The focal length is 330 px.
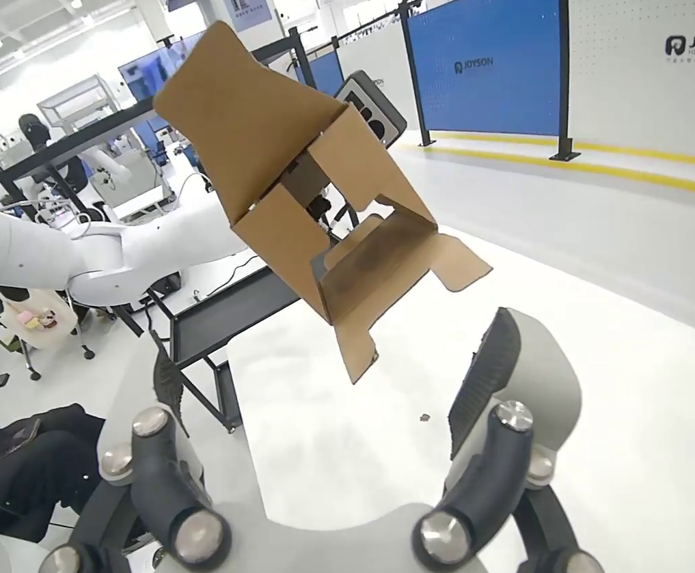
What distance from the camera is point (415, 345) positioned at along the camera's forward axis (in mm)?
550

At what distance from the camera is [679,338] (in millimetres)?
411

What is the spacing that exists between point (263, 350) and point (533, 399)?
622 mm

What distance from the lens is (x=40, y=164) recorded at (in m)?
0.708

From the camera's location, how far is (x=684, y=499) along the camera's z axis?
0.942 feet

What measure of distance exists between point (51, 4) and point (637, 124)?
6.453 m

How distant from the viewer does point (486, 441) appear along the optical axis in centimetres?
7.4

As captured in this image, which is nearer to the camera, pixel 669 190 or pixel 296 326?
pixel 296 326

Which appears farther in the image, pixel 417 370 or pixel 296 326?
pixel 296 326

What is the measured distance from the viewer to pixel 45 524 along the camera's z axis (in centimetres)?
68.3

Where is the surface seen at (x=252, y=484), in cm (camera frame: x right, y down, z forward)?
(-28.0, 58.4, 93.8)

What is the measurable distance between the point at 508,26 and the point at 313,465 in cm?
247.2

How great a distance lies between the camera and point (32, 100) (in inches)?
153.93

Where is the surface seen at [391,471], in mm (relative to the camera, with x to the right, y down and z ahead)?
(53, 230, 401)

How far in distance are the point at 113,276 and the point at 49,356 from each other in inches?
88.27

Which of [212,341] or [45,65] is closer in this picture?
[212,341]

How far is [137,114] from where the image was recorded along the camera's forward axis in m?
0.752

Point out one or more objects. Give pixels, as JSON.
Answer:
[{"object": "blue panel", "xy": [488, 93]}]
